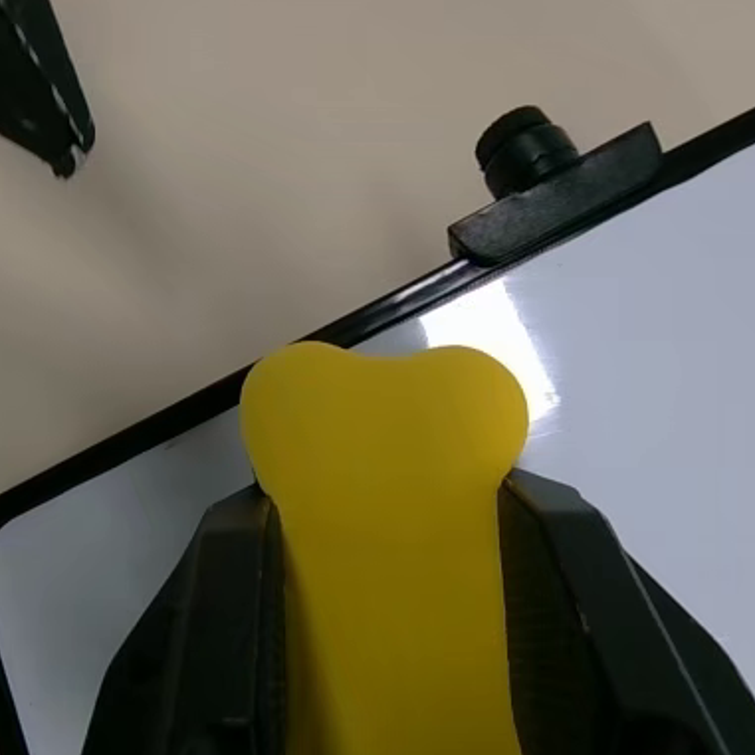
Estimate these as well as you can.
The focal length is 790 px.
depth of the small black knob
(1) 23 cm (2) 11 cm (3) 5 cm (4) 3 cm
=> (2) 11 cm
